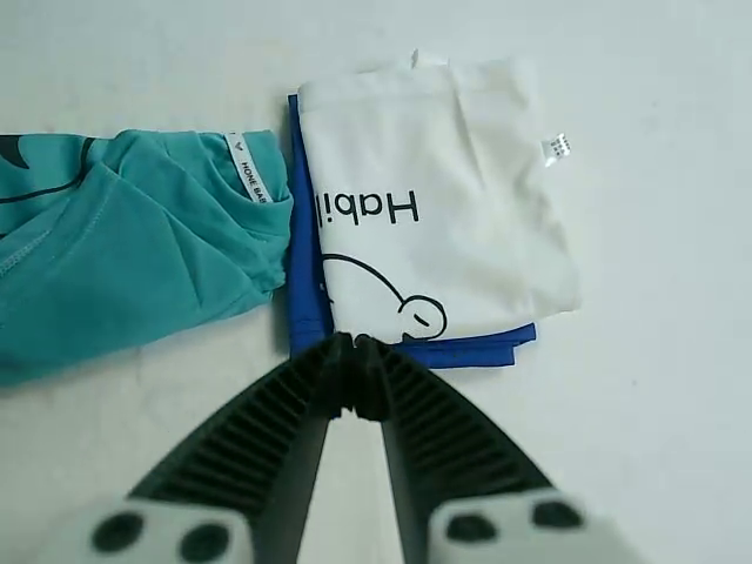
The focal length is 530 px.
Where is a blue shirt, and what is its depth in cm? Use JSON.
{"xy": [308, 295], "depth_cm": 29.2}
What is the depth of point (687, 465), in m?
0.33
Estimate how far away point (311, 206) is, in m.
0.30
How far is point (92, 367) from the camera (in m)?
0.28
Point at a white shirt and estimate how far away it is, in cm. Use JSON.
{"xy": [435, 225], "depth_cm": 30.2}
